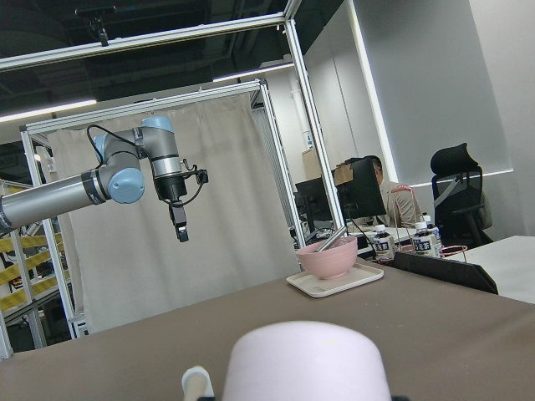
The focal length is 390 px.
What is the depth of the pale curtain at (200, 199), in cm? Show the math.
True size ≈ 102.1 cm
Edge pixels: (74, 237), (274, 178)
Size in pixels = √((274 − 74)² + (237 − 178)²) = 209 px
Depth = focal length × true size / size in pixels = 390 × 102.1 / 209 = 190.5 cm
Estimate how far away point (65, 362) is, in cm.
99.8
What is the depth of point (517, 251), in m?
1.33
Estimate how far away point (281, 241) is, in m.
2.02
